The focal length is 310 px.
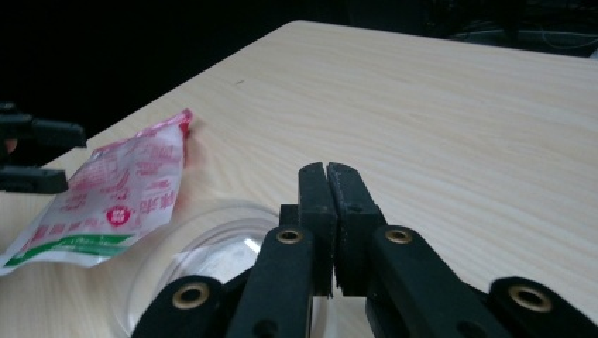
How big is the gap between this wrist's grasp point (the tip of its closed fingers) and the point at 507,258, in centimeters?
16.9

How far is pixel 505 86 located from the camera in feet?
1.080

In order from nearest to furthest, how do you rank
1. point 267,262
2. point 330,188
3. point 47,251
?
point 267,262 < point 330,188 < point 47,251

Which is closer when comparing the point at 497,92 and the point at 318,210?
the point at 318,210

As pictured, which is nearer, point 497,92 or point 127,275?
point 127,275

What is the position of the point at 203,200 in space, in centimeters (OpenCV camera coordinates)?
(-9.7, 3.3, 31.5)

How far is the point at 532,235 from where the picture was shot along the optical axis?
8.31 inches

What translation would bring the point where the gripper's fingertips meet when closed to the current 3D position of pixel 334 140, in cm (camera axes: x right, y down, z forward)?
(3.1, -3.7, 21.9)

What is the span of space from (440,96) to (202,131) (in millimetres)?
296

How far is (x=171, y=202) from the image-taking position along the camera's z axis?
30.0 centimetres

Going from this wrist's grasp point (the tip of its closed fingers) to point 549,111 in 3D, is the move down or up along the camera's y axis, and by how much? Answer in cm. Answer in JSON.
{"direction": "up", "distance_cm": 6.0}

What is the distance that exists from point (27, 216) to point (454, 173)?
47.9 cm

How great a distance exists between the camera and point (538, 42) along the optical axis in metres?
1.428

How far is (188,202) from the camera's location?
1.045 ft

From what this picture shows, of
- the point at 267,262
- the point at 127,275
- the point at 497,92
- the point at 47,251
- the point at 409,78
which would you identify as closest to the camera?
the point at 267,262

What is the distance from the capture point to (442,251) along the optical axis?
0.219 meters

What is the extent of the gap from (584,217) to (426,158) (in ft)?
0.380

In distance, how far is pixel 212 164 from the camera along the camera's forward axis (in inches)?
13.93

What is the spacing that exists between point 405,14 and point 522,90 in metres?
1.265

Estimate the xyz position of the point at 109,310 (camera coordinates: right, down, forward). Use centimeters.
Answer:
(-15.6, 11.7, 25.0)

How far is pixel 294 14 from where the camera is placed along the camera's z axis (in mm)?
1434

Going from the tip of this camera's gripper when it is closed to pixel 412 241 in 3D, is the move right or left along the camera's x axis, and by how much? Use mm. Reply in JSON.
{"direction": "right", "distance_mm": 17}

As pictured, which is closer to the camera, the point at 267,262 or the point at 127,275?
the point at 267,262

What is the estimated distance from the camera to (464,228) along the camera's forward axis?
0.743 feet

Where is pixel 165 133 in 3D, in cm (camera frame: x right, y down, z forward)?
(-15.9, -4.3, 36.7)

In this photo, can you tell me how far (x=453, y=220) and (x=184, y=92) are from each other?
17.53 inches
